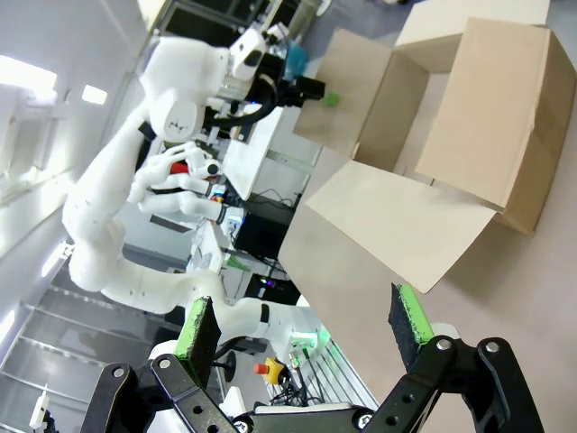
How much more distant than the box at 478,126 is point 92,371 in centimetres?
252.2
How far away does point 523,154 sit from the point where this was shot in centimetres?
28.8
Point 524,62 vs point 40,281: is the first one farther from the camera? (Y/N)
N
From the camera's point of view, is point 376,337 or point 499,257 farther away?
point 376,337
